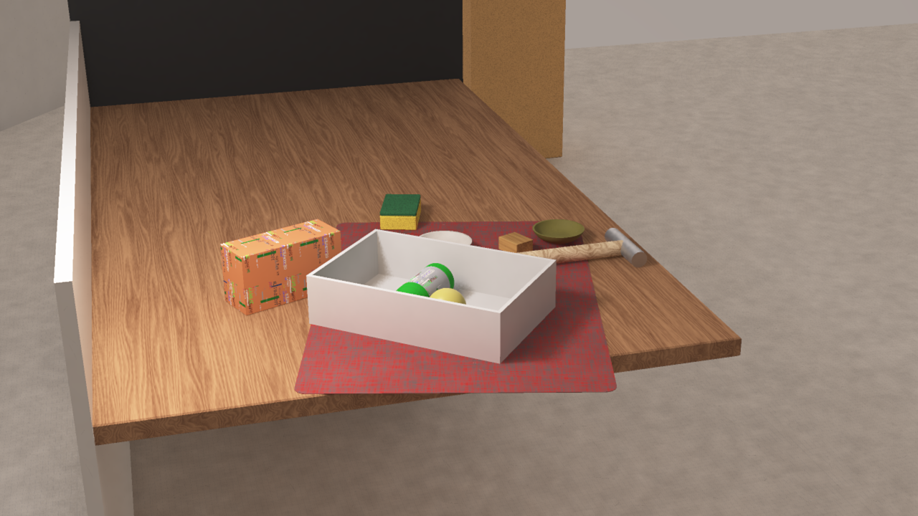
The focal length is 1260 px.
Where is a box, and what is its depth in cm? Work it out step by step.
Location: (275, 264)
Opposite edges: (224, 282), (341, 251)
Span in the image = √((341 - 224)² + (282 - 251)²) = 121 px
True span ≈ 18.0 cm
Depth = focal length · true span / span in the image = 1260 · 18.0 / 121 = 187.4 cm
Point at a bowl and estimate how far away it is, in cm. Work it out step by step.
Location: (558, 231)
Opposite edges: (533, 231), (583, 231)
Span in the image = 583 - 533 = 50 px
True span ≈ 8.3 cm
Depth = focal length · true span / span in the image = 1260 · 8.3 / 50 = 209.2 cm
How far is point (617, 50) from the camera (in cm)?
665.8
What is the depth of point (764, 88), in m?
5.922
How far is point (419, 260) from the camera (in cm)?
192.9
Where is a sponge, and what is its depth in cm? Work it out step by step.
Location: (400, 212)
Opposite edges: (380, 212), (420, 212)
Span in the image = 420 - 380 = 40 px
True span ≈ 6.8 cm
Depth = focal length · true span / span in the image = 1260 · 6.8 / 40 = 214.2 cm
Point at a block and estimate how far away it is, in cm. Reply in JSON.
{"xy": [515, 243], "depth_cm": 203.5}
